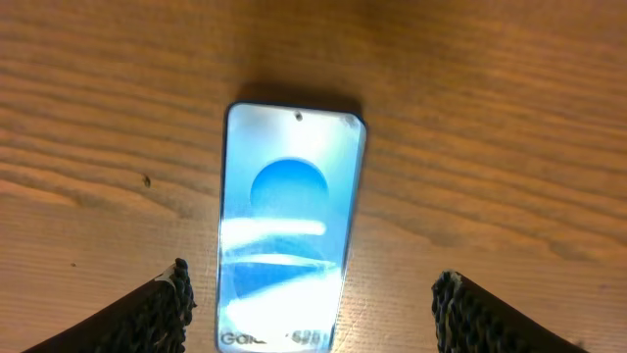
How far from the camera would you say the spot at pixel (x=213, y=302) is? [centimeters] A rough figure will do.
21 centimeters.
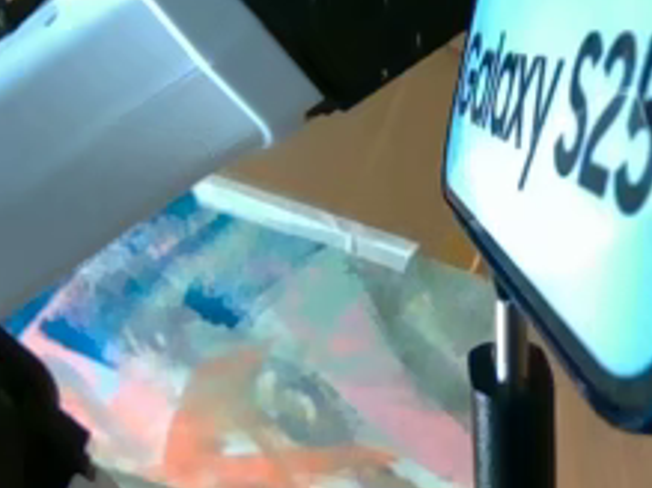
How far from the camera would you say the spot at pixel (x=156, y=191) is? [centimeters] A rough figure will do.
25 centimeters.
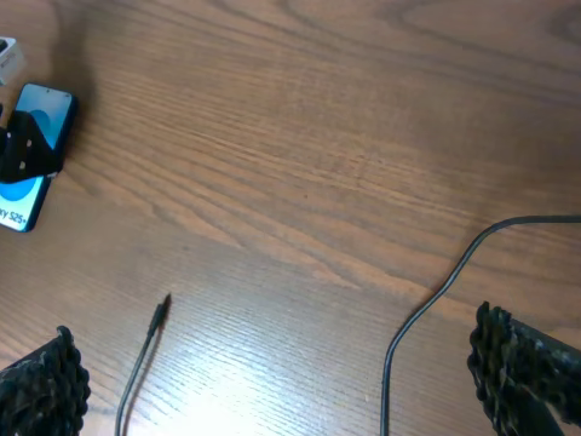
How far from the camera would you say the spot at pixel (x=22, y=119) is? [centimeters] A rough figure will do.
33 centimeters.
